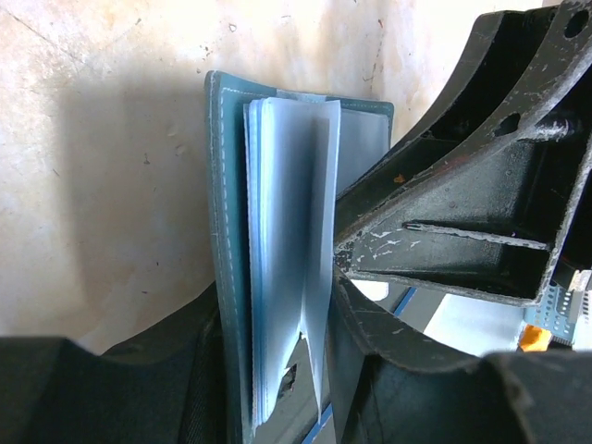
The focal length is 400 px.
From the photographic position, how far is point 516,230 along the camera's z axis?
0.480 feet

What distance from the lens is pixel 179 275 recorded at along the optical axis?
0.434ft

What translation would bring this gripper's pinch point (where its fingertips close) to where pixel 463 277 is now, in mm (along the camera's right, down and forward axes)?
(70, 2, 7)

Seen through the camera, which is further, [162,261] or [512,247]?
[512,247]

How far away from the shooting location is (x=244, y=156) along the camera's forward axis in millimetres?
91

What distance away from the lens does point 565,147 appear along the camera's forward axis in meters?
0.132

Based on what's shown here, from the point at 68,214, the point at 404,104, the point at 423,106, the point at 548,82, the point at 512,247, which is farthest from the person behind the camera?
the point at 423,106

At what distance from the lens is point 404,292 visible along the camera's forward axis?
28.7 cm

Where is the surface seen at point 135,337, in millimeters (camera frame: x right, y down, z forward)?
(-33, 24, 81)

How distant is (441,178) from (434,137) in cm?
4.1

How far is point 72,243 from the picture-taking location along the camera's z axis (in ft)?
0.337

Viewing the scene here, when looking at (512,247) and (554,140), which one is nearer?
(554,140)

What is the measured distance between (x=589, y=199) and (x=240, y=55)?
0.132 m

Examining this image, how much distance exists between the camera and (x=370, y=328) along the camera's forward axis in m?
0.086

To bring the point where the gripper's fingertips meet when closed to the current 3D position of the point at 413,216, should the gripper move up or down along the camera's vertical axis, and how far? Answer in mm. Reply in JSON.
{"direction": "up", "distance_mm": 21}

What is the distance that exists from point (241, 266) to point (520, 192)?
108mm

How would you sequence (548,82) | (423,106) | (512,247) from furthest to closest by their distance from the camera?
(423,106), (512,247), (548,82)

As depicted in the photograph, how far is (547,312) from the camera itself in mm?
748

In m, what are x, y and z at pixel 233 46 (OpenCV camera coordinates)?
(-0.021, -0.058, 0.131)

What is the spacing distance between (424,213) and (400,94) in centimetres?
10.9

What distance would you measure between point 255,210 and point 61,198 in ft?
0.165

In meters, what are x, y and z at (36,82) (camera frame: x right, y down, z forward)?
(-0.060, -0.032, 0.089)

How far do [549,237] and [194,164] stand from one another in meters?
0.122

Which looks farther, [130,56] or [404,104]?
[404,104]

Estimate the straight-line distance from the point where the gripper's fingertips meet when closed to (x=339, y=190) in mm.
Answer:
56

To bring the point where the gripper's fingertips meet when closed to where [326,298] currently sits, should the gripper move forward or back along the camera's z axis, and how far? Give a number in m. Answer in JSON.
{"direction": "back", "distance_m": 0.032}

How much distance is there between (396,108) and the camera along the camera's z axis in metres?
0.230
